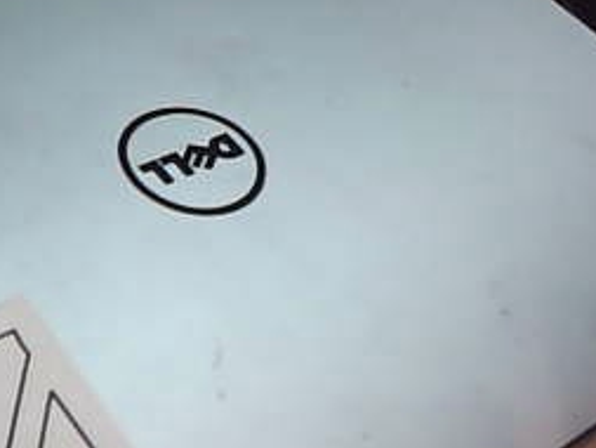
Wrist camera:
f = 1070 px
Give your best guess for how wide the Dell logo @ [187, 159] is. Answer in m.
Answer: 0.039
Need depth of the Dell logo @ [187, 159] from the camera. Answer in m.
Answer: 0.287
